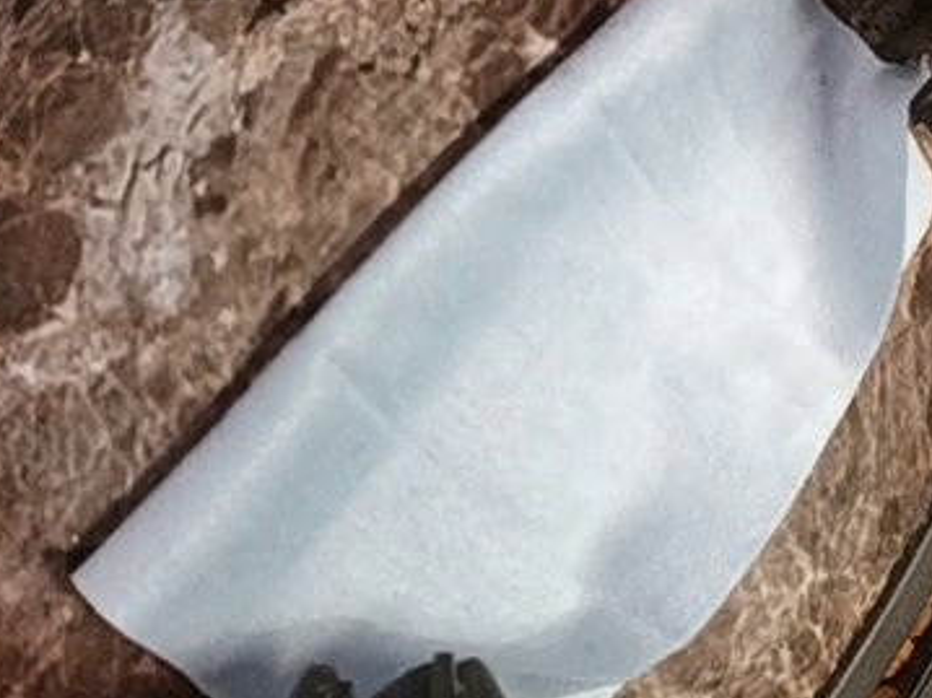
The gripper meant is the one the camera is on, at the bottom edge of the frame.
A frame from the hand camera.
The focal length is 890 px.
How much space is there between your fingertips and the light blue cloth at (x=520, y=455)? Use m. 0.03 m
